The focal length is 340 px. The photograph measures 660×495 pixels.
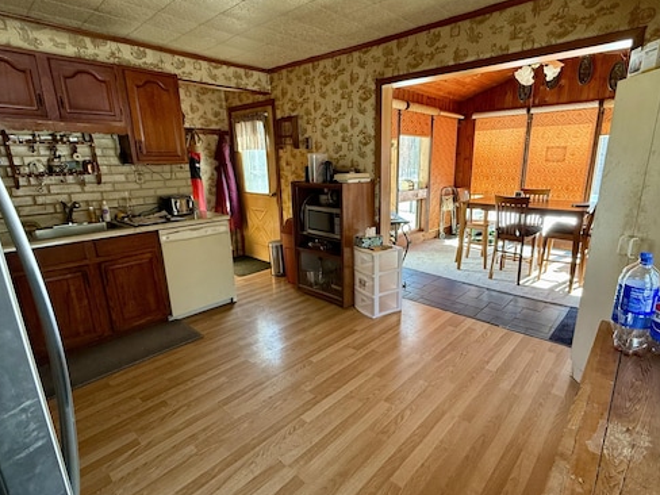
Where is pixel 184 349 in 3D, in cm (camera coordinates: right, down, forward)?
(-115, 83, 288)

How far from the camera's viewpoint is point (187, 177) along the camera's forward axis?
3.85 m

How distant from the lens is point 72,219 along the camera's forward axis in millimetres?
3232

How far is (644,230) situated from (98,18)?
3956 millimetres

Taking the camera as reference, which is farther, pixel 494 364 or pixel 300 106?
pixel 300 106

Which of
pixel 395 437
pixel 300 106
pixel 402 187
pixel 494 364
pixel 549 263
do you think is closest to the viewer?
pixel 395 437

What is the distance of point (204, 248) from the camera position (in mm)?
3461

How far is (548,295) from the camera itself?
11.9ft

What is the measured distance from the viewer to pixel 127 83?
3.13 m

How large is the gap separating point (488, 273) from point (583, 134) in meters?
3.13

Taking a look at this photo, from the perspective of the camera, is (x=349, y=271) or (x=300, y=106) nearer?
(x=349, y=271)

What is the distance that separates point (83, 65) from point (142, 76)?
1.38ft

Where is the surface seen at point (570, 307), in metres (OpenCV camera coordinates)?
(2.43, 0.61, 3.26)

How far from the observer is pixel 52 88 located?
283 centimetres

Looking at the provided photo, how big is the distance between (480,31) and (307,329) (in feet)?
9.13

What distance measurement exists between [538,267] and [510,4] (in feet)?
10.8

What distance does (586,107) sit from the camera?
5.17 metres

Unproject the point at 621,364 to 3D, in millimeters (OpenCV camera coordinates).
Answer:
(997, 401, 1089)

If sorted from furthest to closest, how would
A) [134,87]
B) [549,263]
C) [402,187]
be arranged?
[402,187] → [549,263] → [134,87]

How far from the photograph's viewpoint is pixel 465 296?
367 cm

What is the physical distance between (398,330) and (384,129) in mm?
1939

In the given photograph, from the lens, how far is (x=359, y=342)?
284 centimetres

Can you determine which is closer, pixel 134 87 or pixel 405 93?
pixel 134 87
